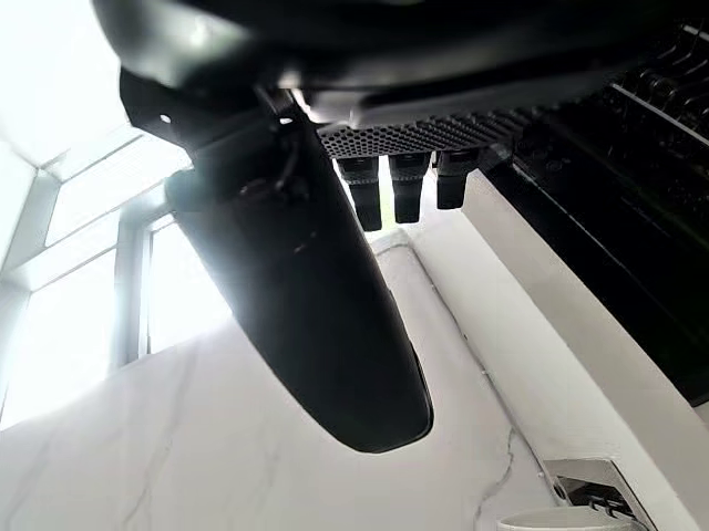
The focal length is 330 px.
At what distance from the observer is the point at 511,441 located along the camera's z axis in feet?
2.06

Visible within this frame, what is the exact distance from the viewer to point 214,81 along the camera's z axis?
49 mm

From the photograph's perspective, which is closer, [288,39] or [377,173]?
[288,39]

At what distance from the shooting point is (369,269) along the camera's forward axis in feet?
0.22

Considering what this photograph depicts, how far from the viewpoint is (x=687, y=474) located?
0.748 ft

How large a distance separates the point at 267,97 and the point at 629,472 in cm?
39.0

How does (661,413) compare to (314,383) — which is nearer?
(314,383)

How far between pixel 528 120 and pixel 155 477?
106.2 cm

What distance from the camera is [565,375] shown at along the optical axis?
32.1 cm

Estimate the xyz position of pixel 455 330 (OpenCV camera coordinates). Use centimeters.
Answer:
(23.8, 12.8, 77.6)

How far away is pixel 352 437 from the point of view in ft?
0.25

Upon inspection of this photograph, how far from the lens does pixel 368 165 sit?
0.13m

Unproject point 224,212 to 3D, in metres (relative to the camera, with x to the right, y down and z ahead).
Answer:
(-0.021, -0.010, 0.055)

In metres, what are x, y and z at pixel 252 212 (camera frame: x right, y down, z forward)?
(-0.017, -0.010, 0.056)

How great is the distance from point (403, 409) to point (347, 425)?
1.3 centimetres

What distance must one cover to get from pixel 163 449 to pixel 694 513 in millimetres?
1004

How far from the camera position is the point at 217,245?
0.06 m

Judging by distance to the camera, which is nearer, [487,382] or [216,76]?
[216,76]

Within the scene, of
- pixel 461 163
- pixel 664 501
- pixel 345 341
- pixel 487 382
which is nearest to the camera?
pixel 345 341

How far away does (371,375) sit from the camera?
72 mm

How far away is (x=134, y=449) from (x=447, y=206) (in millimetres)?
1079

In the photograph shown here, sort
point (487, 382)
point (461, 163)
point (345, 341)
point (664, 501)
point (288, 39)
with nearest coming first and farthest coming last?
point (288, 39) < point (345, 341) < point (461, 163) < point (664, 501) < point (487, 382)

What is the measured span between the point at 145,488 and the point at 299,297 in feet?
3.42
